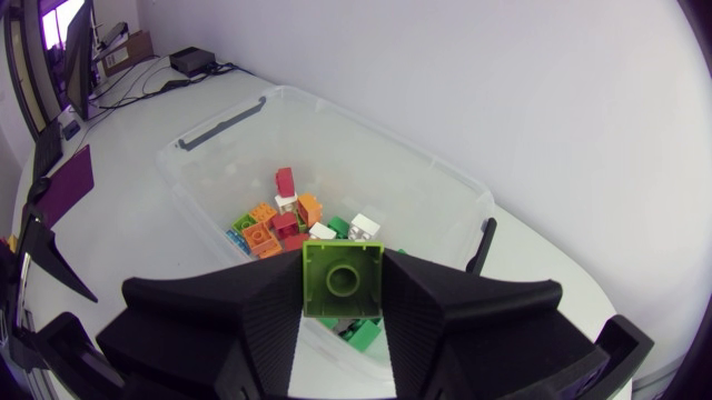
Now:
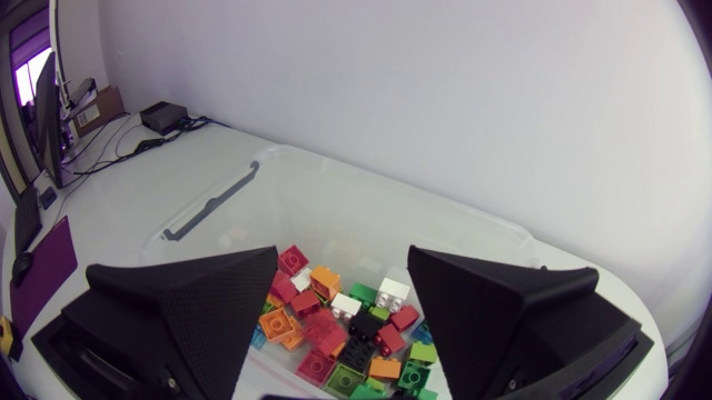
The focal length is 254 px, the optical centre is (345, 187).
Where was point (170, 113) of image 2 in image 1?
[199, 58]
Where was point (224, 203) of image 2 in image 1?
[232, 127]
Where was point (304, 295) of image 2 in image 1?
[286, 215]
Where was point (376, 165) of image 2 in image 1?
[381, 122]
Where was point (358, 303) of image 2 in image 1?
[333, 234]
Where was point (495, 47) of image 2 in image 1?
[500, 28]
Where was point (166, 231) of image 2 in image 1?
[180, 141]
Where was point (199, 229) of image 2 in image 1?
[208, 144]
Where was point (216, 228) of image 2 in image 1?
[222, 146]
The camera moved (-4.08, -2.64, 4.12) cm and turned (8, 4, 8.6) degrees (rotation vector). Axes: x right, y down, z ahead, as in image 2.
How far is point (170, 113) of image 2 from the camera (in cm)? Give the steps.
Match in image 1: (199, 58)
Lens distortion: too large to triangulate
Estimated depth ≈ 66.7 cm
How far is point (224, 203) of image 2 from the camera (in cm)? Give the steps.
Match in image 1: (232, 127)
Lens distortion: too large to triangulate
Estimated depth ≈ 22.1 cm
